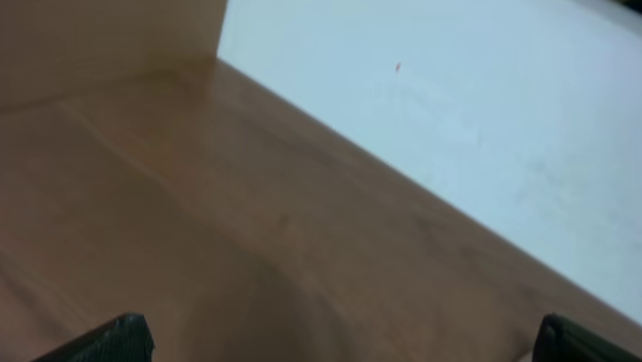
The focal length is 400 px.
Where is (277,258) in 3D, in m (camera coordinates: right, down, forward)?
(-0.054, 0.096, 0.502)

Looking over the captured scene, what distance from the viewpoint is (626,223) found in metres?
0.599

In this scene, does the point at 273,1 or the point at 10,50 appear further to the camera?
the point at 273,1

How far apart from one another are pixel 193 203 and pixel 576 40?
0.558 m

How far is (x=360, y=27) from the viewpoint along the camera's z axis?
67.2cm

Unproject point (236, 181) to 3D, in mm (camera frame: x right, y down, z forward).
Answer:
(-120, 0, 583)

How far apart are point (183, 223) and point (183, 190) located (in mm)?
56

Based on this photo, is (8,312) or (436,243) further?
(436,243)

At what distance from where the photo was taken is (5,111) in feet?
1.757

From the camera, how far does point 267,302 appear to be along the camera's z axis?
1.473 feet

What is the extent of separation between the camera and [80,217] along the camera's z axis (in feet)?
1.484

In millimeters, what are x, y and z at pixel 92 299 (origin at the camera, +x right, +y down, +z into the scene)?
(-219, 113, 388)

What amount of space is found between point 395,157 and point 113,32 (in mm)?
497

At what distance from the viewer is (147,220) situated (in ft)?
1.572

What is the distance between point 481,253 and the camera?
65.1cm

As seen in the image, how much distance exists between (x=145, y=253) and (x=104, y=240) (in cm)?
4.5

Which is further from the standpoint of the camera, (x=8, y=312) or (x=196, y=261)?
(x=196, y=261)

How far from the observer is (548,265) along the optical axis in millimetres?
688

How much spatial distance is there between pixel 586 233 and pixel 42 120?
2.698 ft

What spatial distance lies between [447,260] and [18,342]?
522 millimetres

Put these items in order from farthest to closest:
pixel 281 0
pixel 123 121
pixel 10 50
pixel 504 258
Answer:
pixel 281 0 > pixel 504 258 > pixel 123 121 > pixel 10 50

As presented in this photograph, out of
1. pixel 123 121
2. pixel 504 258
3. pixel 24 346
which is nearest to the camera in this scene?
pixel 24 346

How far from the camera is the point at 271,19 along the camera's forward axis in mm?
746
